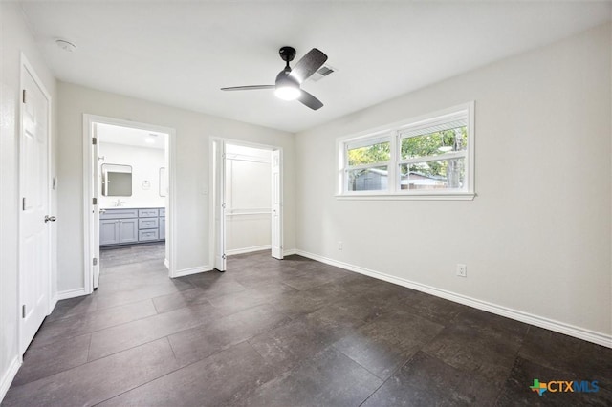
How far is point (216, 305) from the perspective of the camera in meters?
2.63

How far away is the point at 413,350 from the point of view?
1860mm

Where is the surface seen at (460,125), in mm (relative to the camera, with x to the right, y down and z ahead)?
(1735, -875, 2771)

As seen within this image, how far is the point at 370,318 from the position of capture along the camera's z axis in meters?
2.35

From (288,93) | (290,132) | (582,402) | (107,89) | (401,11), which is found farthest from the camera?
(290,132)

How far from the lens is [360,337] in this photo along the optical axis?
2027mm

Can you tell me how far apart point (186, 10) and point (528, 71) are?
2.92 m

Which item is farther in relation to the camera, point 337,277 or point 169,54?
point 337,277

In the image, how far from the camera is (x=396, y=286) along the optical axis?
10.5ft

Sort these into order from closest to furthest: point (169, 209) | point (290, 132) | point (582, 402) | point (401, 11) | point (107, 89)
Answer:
point (582, 402) → point (401, 11) → point (107, 89) → point (169, 209) → point (290, 132)

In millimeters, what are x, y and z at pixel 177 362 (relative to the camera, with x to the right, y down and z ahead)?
(-887, 1098, 1702)

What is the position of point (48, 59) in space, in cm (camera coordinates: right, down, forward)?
(-248, -138, 237)

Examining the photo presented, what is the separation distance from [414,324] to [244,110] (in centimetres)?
349

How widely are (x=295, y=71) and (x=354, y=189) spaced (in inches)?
90.3

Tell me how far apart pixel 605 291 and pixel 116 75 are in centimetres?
491

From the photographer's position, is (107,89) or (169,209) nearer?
(107,89)

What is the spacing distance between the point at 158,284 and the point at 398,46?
385 centimetres

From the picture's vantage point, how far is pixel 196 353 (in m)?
1.80

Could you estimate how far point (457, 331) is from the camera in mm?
2121

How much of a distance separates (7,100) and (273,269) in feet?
10.6

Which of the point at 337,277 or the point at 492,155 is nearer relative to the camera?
the point at 492,155

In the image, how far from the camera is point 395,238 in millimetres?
3299

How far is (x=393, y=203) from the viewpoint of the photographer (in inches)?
131
